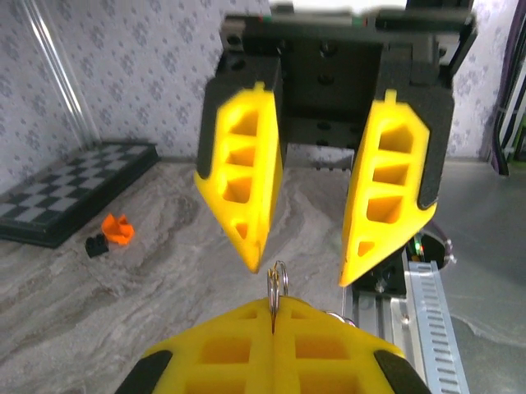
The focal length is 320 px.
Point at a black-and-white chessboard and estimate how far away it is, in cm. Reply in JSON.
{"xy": [44, 213], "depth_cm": 59.6}
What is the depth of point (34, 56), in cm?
76.5
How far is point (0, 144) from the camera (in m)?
0.70
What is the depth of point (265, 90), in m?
0.12
